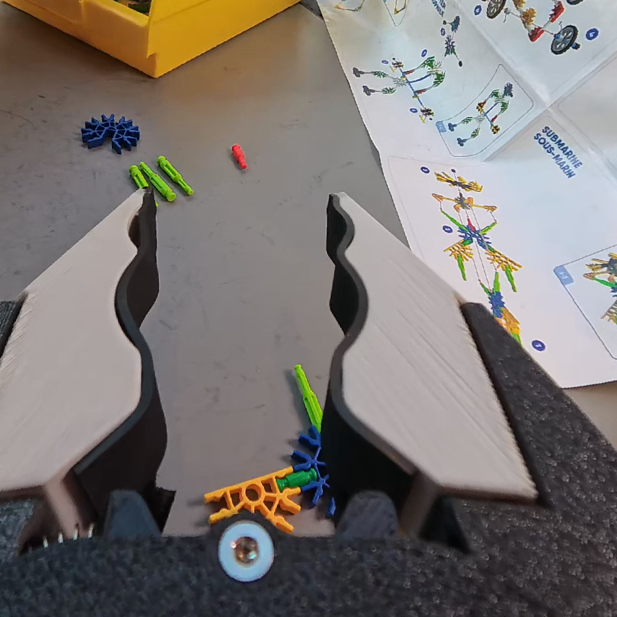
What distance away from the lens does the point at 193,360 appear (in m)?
0.225

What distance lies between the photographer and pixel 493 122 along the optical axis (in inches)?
14.77

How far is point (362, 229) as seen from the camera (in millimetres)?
117

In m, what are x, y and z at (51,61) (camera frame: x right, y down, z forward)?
(-0.204, -0.197, 0.332)

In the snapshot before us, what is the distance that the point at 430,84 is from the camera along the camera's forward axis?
0.425 metres

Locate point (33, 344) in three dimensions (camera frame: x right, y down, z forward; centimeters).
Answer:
(-4.8, 0.6, 7.9)

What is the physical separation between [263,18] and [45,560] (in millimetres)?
505

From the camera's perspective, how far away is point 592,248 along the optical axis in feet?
1.017

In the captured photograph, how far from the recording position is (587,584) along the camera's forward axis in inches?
2.45

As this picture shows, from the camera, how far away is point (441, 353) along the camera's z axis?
8.8cm

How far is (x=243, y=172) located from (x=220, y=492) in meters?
0.203

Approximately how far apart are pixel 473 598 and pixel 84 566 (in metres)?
0.040

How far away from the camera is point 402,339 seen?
0.089 metres

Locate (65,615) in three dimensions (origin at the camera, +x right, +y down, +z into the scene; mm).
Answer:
(-24, 30, 48)

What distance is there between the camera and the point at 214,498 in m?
0.191
